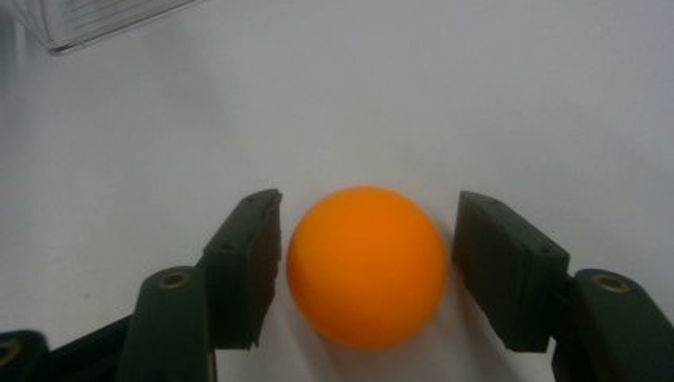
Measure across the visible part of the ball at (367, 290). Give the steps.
Physical span ~ 3.8 cm
Opposite edges: (367, 187), (367, 347)
Span in pixels = 347 - 187 = 160 px
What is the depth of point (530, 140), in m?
0.130
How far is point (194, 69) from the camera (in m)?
0.166
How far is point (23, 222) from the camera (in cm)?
13.1
